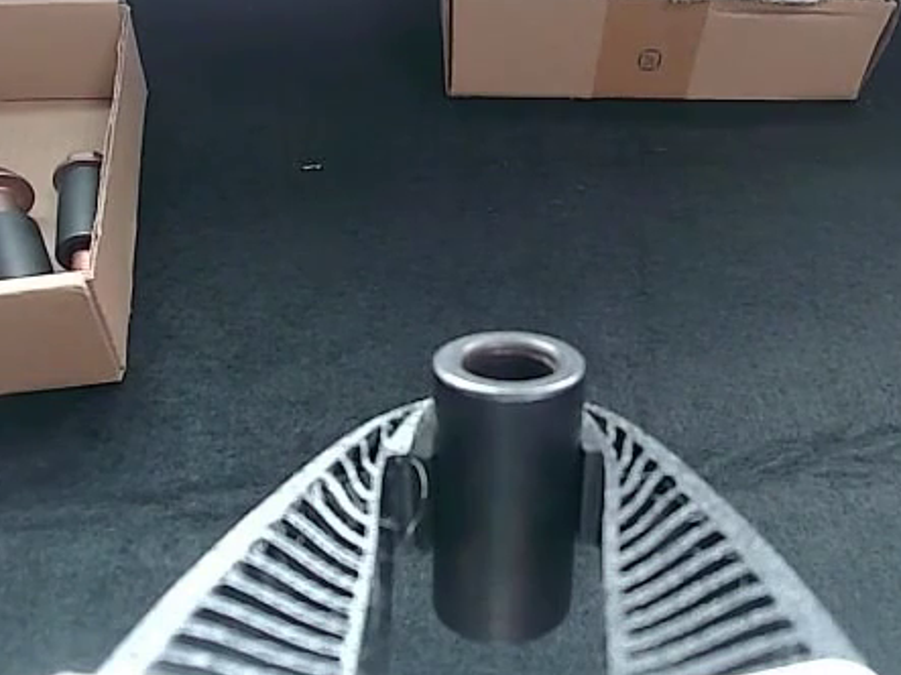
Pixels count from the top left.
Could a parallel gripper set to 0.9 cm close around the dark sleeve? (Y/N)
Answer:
N.
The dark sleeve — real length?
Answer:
Somewhere around 4.3 cm.
